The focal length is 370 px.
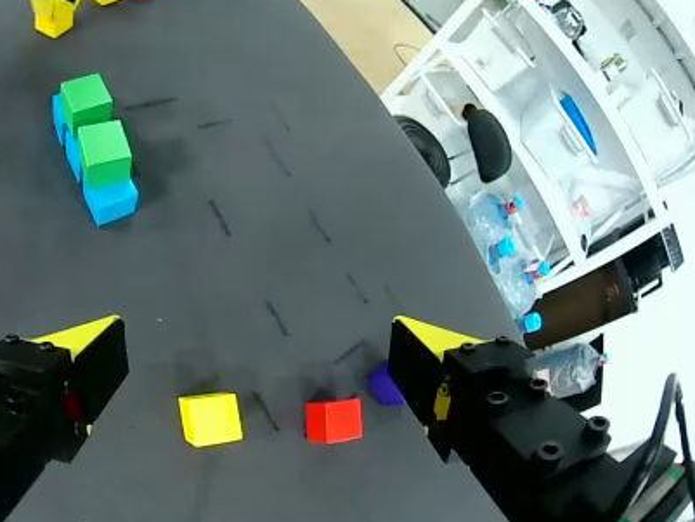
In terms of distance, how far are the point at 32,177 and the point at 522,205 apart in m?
1.40

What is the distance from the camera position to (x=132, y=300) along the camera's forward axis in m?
0.21

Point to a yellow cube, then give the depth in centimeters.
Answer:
(208,420), 19.0 centimeters

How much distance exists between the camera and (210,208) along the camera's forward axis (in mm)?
269

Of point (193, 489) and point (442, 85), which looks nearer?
point (193, 489)

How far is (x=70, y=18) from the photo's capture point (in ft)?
0.71

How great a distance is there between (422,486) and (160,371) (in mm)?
257

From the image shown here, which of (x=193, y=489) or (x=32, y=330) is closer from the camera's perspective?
(x=32, y=330)

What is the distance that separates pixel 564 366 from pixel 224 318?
1.82 metres

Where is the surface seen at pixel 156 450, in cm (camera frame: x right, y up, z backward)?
(-11.1, -12.8, -19.0)

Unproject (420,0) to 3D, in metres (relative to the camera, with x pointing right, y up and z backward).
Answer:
(0.766, 2.206, -2.596)

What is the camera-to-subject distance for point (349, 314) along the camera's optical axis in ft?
1.03

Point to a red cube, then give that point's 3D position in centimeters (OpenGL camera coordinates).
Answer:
(333, 420), at (-0.5, -11.1, -23.8)

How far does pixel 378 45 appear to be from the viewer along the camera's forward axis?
80.32 inches

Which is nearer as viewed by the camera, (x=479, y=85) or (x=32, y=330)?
(x=32, y=330)

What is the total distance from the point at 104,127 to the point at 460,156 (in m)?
1.28

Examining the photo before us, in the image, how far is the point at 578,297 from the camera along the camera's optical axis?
147.0cm

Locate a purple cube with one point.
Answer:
[383, 387]

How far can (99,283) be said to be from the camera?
0.659ft

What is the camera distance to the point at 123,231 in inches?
8.70
